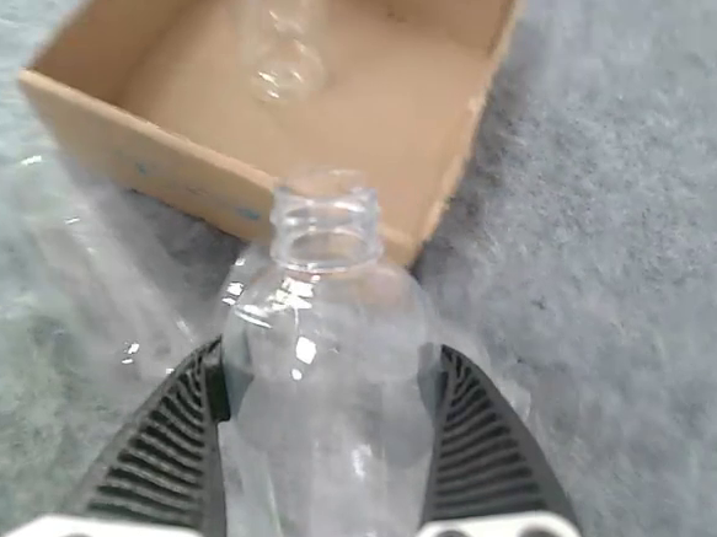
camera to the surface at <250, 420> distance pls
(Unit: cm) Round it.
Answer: 12cm
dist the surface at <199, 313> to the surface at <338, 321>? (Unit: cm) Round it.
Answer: 12cm
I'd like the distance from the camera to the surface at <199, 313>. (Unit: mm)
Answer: 222mm
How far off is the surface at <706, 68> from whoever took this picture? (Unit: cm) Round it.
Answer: 30cm
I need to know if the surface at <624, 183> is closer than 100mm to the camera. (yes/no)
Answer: no
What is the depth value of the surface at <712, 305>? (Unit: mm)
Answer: 242mm
